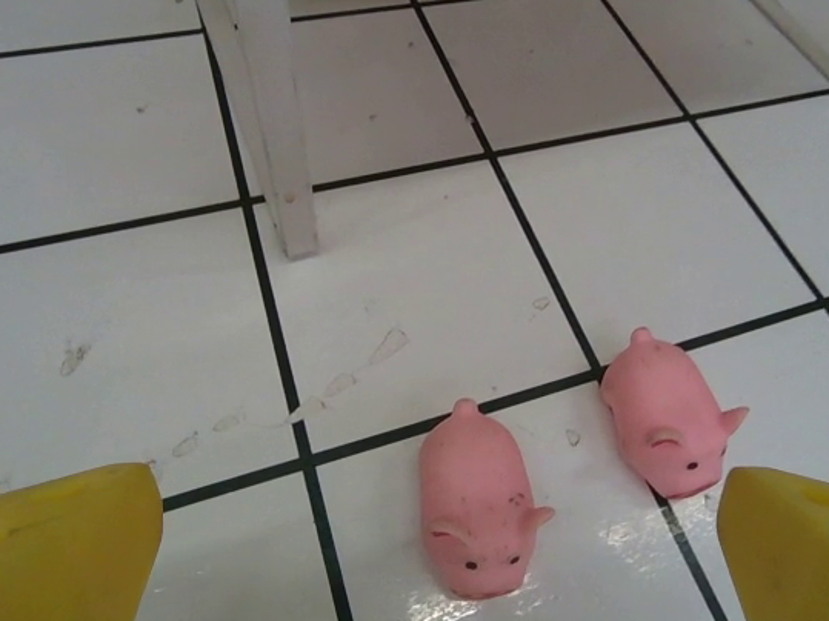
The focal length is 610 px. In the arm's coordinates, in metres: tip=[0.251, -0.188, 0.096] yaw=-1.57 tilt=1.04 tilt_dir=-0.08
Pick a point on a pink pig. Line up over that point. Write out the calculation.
Pink pig: pixel (480, 517)
Going straight down, the gripper lands at: (395, 569)
Error right in the image ≈ 0.020 m
Error up in the image ≈ 0.010 m
Image right, in the arm's axes = (cos(yaw), sin(yaw)) = (cos(-1.57), sin(-1.57)) = (0.001, -1.000)
Image up, in the arm's axes = (-sin(yaw), cos(yaw)) = (1.000, 0.001)
Move = error right * image right + error up * image up = 0.020 * (0.001, -1.000) + 0.010 * (1.000, 0.001) = (0.010, -0.020) m
Goal = tip + move = (0.251, -0.188) + (0.010, -0.020) = (0.261, -0.208) m
Distance to move = sqrt(0.010^2 + (-0.020)^2) = 0.022 m
Already lined up (within 0.02 m)? 0.022 >= 0.02, so no
